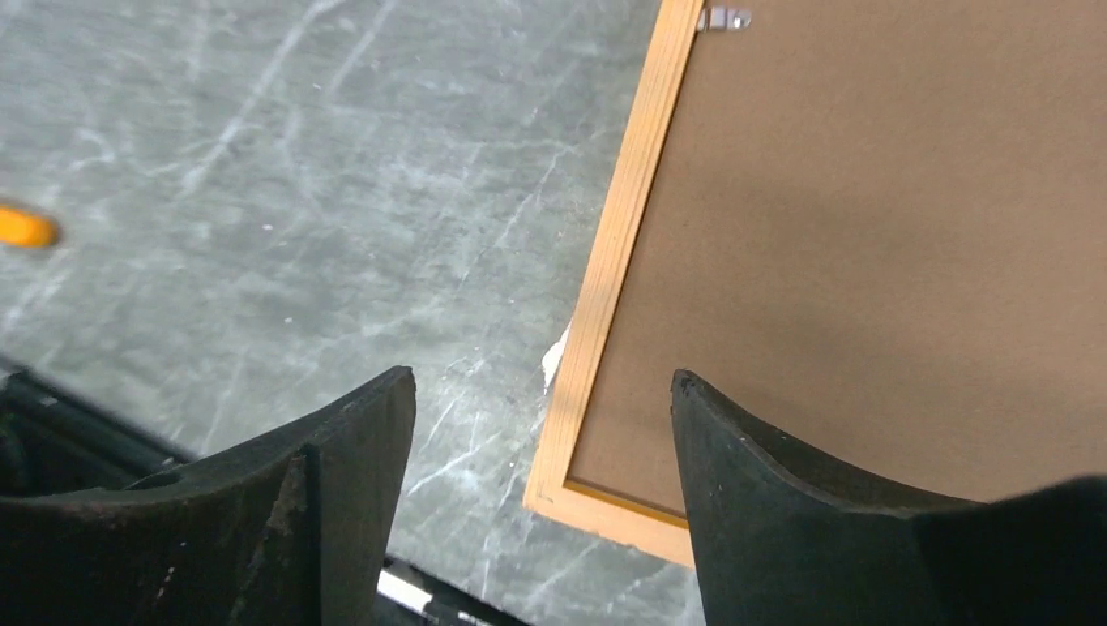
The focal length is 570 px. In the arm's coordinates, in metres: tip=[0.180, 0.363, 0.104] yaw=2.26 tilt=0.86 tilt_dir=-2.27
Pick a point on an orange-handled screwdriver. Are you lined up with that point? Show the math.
Orange-handled screwdriver: pixel (29, 231)
Going straight down, the gripper lands at: (591, 351)
Offset right in the picture ≈ -0.274 m
Offset up in the picture ≈ 0.053 m
Picture right, in the arm's axes = (cos(yaw), sin(yaw)) = (cos(2.26), sin(2.26)) = (-0.636, 0.772)
Picture up, in the arm's axes = (-sin(yaw), cos(yaw)) = (-0.772, -0.636)
Move = offset right × picture right + offset up × picture up = -0.274 × (-0.636, 0.772) + 0.053 × (-0.772, -0.636) = (0.133, -0.245) m
Target = tip + move = (0.180, 0.363) + (0.133, -0.245) = (0.313, 0.118) m
Length of the move = √(0.133² + (-0.245)²) = 0.279 m
Lined up (within 0.02 m)? 0.279 ≥ 0.02, so no
